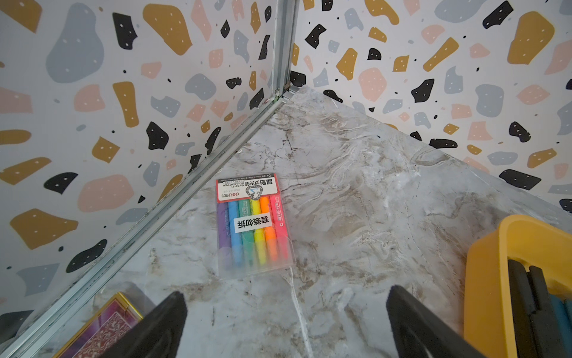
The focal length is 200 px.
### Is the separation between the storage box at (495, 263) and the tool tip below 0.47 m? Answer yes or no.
yes

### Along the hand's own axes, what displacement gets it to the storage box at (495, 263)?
right: 0.239 m / down: 0.084 m / forward: 0.101 m

